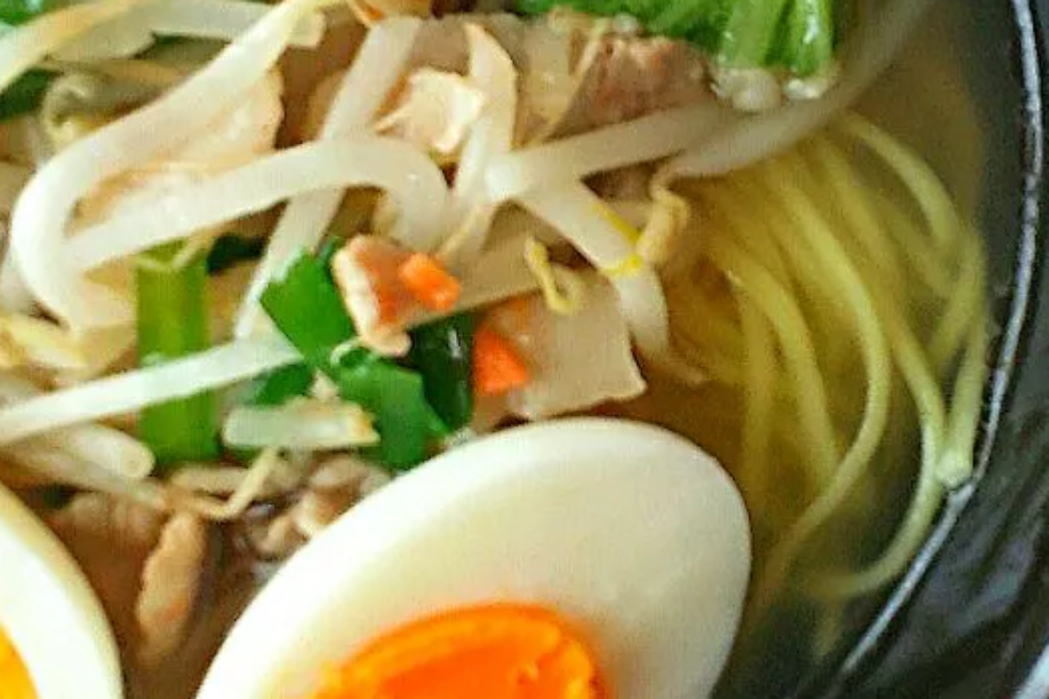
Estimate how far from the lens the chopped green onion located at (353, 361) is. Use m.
0.295
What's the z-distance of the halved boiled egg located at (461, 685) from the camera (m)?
0.290
